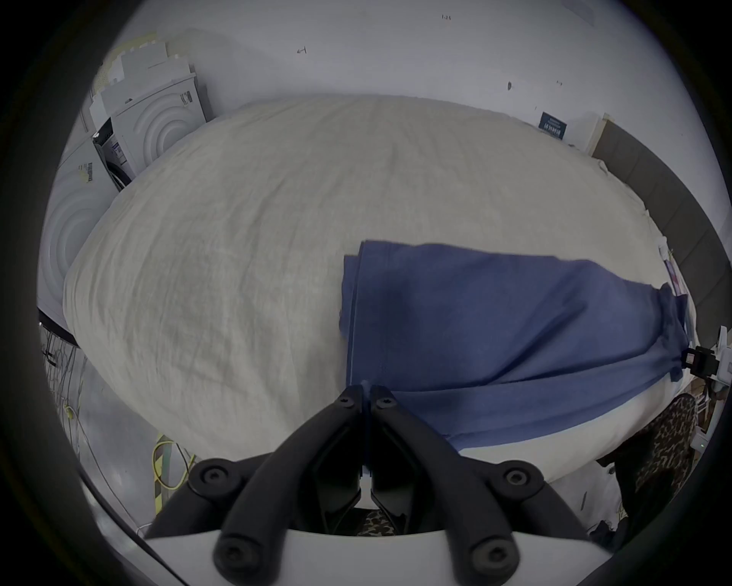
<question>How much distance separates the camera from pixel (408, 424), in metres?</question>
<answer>0.072 m</answer>
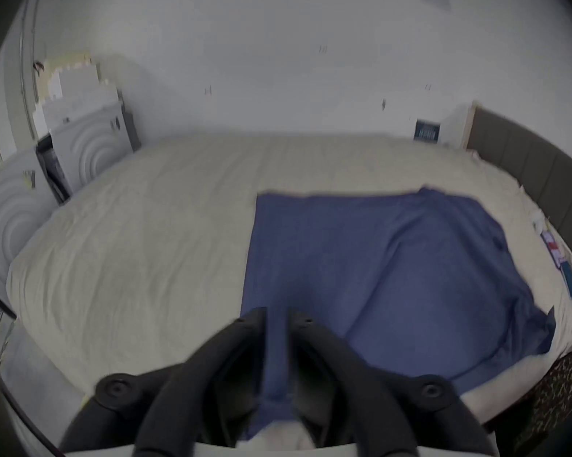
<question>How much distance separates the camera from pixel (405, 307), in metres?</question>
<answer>0.262 m</answer>
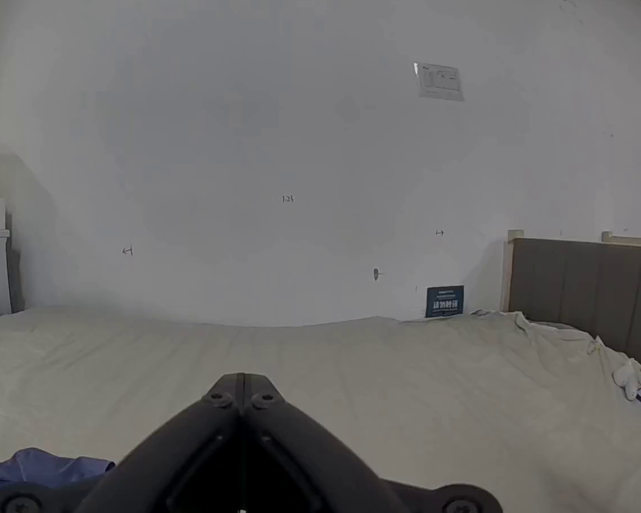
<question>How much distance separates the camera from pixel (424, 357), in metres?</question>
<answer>0.833 m</answer>
